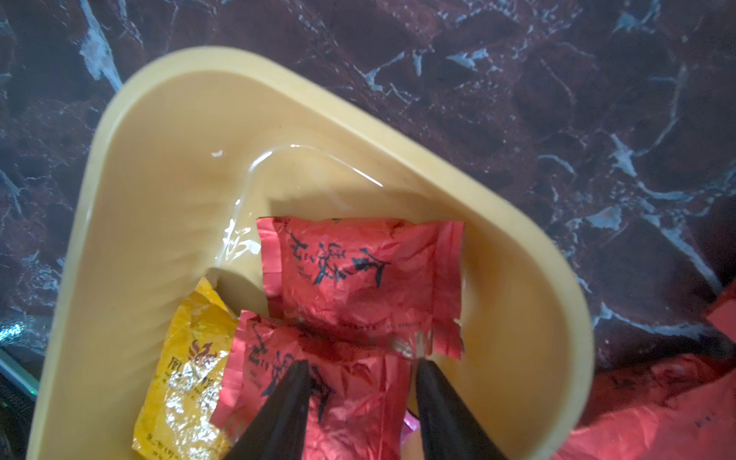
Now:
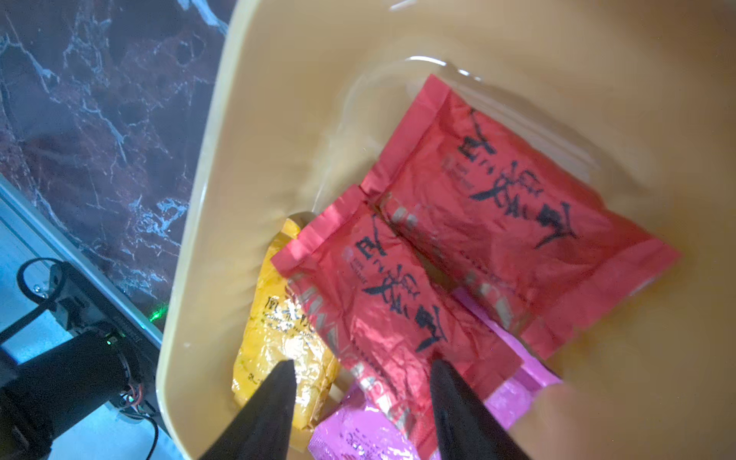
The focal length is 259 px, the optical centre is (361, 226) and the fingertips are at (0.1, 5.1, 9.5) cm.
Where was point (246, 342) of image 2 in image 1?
[148, 400]
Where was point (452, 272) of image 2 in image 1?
[332, 338]
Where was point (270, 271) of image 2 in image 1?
[177, 331]
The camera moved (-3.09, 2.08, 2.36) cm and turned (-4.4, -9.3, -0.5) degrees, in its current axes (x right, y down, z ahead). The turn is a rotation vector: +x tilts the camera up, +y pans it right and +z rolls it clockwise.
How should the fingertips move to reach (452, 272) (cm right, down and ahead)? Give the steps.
Same point in image 1: (332, 338)
Lens distortion: small
With the camera's turn undone = (332, 338) rotated by (4.4, 9.3, 0.5) degrees = (374, 315)
Shift in x = 374 − 452 = -78 px
Pixels from centre = 374 − 361 = 13 px
Depth = (focal length × move right − pixels from centre × move ahead) ÷ shift = (259 × (-3.09) − 13 × 2.36) ÷ (-78) = (-800.31 − 30.68) ÷ (-78) = -830.99 ÷ (-78) = 10.7 cm
Right of the camera = (x − centre x) × depth ÷ focal length = (452 − 361) × 10.7 ÷ 259 = 3.8 cm
Down from the camera = (y − centre y) × depth ÷ focal length = (272 − 226) × 10.7 ÷ 259 = 1.9 cm
From the fingertips = (right, down, depth) − fingertips = (3.8, 1.9, 10.7) − (0.1, 5.1, 9.5) = (3.7, -3.2, 1.2) cm
Between the fingers? no
